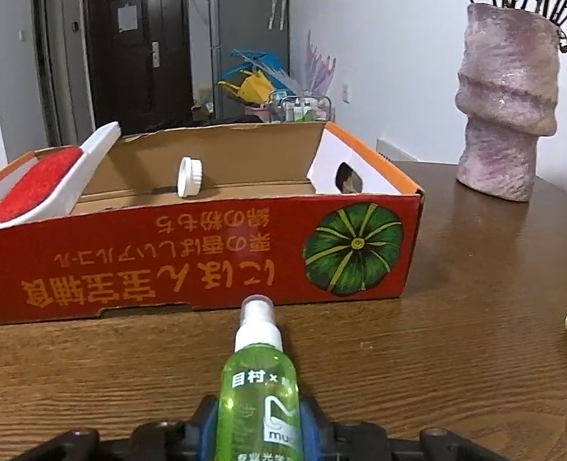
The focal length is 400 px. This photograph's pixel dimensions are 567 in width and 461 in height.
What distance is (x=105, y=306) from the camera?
218 millimetres

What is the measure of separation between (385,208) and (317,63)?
2153 millimetres

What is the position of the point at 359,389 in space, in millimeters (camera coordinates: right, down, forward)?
(38, 75, 178)

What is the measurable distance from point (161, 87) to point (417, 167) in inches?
171.96

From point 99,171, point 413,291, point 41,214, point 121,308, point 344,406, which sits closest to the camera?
point 344,406

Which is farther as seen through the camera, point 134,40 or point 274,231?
point 134,40

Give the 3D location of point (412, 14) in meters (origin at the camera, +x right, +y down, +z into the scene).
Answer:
(0.411, -0.713, 1.098)

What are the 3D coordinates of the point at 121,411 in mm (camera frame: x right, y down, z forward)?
(-76, 82, 160)

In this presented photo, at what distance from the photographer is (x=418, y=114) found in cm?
117.0

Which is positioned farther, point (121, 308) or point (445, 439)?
point (121, 308)

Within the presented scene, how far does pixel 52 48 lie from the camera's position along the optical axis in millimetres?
3157

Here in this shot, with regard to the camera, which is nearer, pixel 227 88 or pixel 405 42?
pixel 405 42

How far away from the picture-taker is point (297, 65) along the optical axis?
2.53m

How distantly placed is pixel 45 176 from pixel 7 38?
9.697ft

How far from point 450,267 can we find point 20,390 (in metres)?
0.30

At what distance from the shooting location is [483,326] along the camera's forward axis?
222mm

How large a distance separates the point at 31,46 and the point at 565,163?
3.54m

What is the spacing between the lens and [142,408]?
6.41 inches

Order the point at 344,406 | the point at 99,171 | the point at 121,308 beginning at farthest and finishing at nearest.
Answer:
the point at 99,171
the point at 121,308
the point at 344,406

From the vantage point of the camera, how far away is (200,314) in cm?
22.8

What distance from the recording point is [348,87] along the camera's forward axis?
1.74 m

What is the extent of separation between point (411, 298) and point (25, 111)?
10.617 ft

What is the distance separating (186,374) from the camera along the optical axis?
185mm
